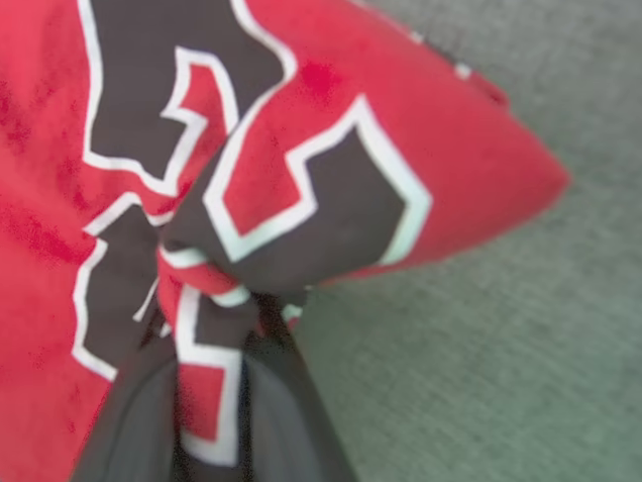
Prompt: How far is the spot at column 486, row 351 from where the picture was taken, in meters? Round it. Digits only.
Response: 0.11

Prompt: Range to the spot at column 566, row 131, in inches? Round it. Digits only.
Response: 4

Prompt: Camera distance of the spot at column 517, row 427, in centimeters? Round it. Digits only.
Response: 11

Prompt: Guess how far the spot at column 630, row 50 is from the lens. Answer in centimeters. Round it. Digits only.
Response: 9

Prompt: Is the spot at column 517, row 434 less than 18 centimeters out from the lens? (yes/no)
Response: yes

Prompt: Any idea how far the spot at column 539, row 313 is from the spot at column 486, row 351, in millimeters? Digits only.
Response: 12

